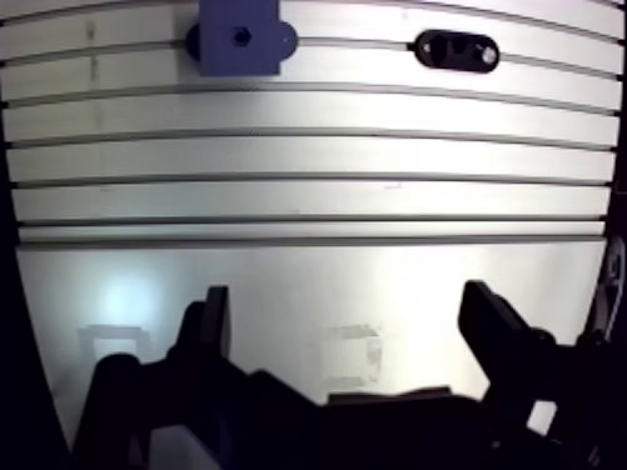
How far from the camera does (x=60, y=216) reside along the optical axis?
0.52 meters

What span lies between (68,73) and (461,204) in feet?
1.59

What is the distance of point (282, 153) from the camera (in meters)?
0.53

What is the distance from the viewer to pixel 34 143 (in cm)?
48.8

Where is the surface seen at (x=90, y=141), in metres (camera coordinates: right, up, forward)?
(-0.250, 0.107, 0.495)

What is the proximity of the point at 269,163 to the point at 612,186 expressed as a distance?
485 millimetres

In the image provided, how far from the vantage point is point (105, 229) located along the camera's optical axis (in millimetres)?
529

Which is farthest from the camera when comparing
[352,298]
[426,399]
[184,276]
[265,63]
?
[352,298]

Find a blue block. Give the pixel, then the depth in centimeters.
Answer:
(240,38), 42.1 centimeters

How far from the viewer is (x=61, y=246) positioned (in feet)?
1.71

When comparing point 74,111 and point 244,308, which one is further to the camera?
point 244,308

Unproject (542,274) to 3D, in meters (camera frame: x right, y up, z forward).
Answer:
(0.317, -0.053, 0.607)

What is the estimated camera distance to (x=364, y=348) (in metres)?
0.61

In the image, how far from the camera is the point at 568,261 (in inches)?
23.81

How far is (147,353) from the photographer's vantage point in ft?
1.89

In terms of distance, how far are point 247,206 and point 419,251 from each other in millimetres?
214

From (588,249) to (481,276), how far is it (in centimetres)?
17.8
